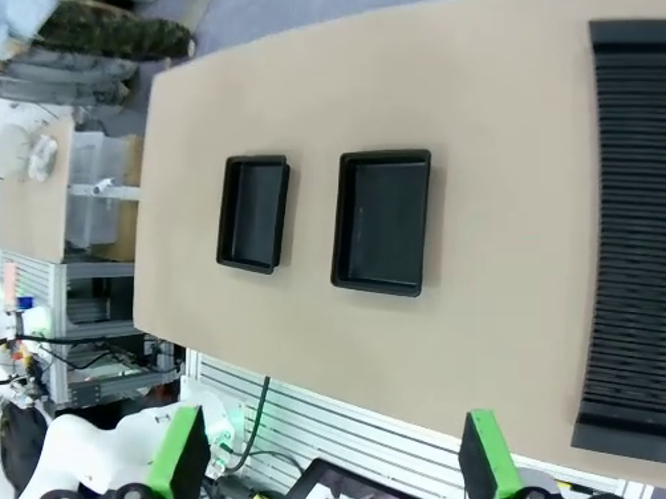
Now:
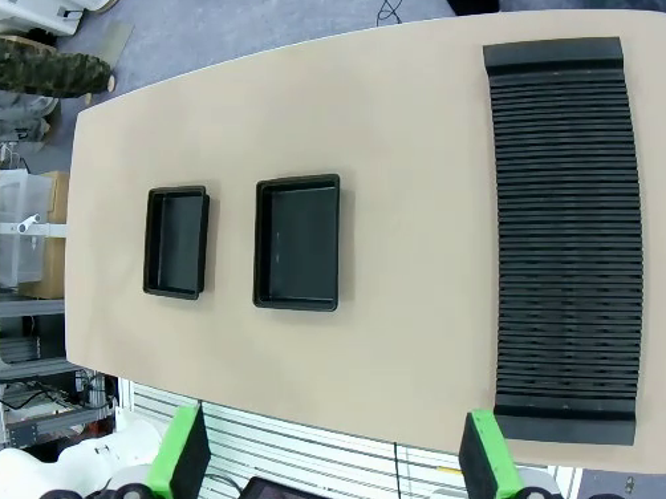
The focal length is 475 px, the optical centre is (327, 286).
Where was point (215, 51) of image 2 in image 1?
[298, 18]
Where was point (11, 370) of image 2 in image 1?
[78, 331]
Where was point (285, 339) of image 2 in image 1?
[363, 321]
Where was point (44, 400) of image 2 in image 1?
[111, 360]
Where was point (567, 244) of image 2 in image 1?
out of view
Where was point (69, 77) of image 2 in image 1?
[148, 41]
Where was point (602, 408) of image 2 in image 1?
out of view
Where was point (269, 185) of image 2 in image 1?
[354, 157]
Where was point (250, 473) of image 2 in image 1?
[313, 454]
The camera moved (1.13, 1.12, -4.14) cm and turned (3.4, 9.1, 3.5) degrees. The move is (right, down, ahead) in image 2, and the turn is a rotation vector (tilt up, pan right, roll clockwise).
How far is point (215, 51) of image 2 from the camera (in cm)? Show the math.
Same point in image 1: (298, 18)
Lens distortion: too large to triangulate
Estimated depth ≈ 189.3 cm
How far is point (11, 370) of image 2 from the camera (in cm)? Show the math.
Same point in image 1: (78, 331)
Lens distortion: too large to triangulate
Estimated depth ≈ 167.9 cm
